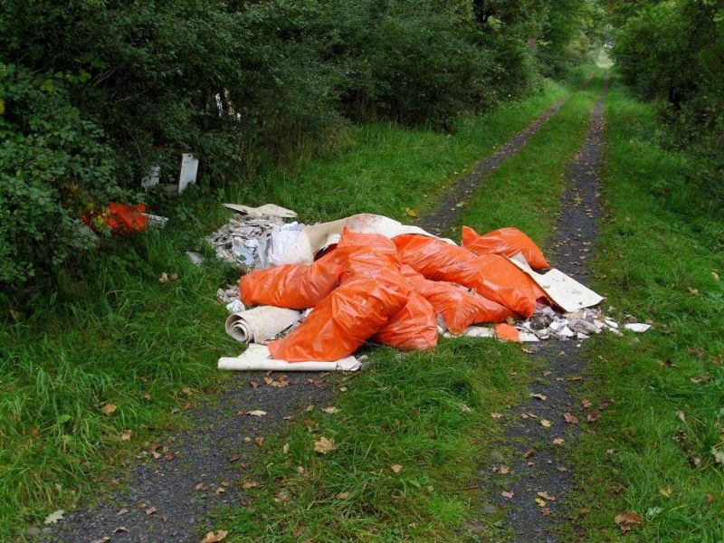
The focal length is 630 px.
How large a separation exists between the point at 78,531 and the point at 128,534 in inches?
10.0

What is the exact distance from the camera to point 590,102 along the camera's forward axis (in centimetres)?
2734

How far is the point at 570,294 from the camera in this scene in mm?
5832

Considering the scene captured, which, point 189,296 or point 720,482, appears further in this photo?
point 189,296

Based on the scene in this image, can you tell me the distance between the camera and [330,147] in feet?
33.4

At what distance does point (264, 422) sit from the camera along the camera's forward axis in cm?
407

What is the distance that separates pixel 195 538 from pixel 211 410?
1.19 metres

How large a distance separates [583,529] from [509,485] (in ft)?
1.50

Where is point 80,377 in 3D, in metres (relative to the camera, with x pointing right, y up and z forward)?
(-1.81, -0.68, 4.03)

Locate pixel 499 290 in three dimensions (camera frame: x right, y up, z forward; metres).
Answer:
(1.21, -0.17, 5.51)

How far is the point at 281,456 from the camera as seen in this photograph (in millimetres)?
3658

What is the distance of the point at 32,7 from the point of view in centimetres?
440

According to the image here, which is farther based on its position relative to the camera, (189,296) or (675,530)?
(189,296)

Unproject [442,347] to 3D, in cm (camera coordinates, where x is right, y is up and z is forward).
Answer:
(62, -58, 476)

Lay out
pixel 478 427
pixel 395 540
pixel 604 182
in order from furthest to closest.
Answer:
pixel 604 182 → pixel 478 427 → pixel 395 540

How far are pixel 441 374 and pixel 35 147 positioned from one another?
10.3ft

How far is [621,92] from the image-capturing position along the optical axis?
2950 cm

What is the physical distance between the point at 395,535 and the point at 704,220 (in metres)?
7.02

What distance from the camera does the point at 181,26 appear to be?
5.57 m

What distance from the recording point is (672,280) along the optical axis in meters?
6.25

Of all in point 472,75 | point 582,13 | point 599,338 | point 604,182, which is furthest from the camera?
point 582,13

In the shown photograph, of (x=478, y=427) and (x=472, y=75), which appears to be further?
(x=472, y=75)

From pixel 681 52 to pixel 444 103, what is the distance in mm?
5115
